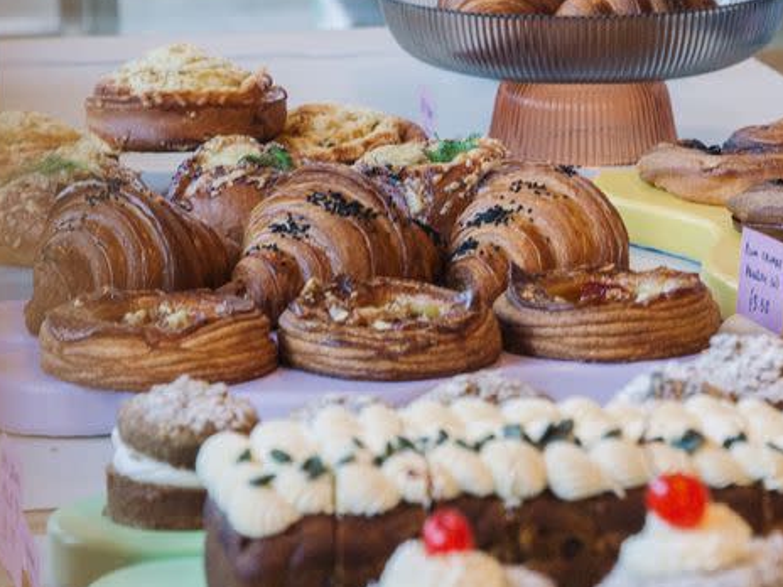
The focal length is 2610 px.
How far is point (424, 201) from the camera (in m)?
1.372
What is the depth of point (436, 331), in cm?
117.7
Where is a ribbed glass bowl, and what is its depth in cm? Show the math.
Position in the image: (593, 34)
Edge pixels: (394, 34), (782, 17)
Apparent span = √((782 - 394)² + (34 - 17)²) = 388 px
Actual span ≈ 24.2 cm
Depth = focal length · actual span / apparent span = 2610 · 24.2 / 388 = 162.8 cm
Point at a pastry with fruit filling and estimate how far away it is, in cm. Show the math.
Position in the image: (156, 339)
Edge pixels: (39, 341), (270, 338)
Apparent span = √((270 - 39)² + (341 - 338)²) = 231 px
Actual span ≈ 10.4 cm
Depth = focal length · actual span / apparent span = 2610 · 10.4 / 231 = 117.5 cm
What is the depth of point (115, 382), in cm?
116.0
